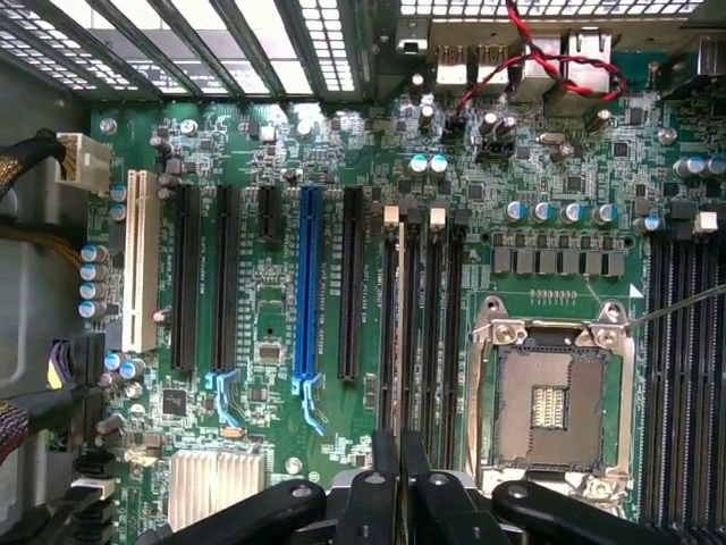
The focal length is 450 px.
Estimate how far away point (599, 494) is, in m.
0.20
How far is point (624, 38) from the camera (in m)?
0.18
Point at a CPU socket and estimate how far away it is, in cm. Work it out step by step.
Position in the image: (551, 396)
Opposite edges: (469, 400), (632, 407)
Apparent size = √((632 - 469)² + (407 - 400)²) = 163 px
True size ≈ 7.6 cm
Distance = focal length × true size / apparent size = 450 × 7.6 / 163 = 21.0 cm
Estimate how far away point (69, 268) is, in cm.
21.8
